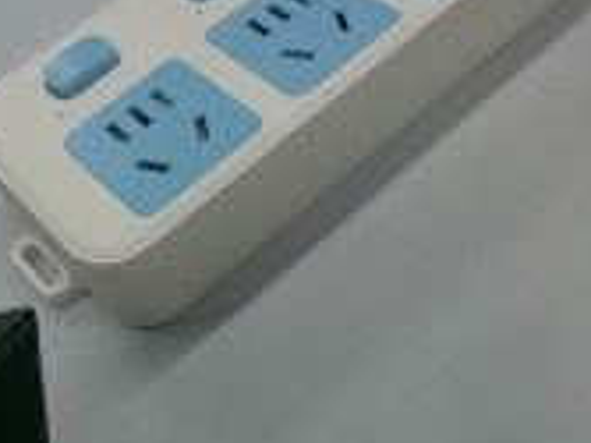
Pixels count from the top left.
Can the camera see the power strip right now? yes
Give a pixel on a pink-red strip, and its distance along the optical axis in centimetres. no pink-red strip visible
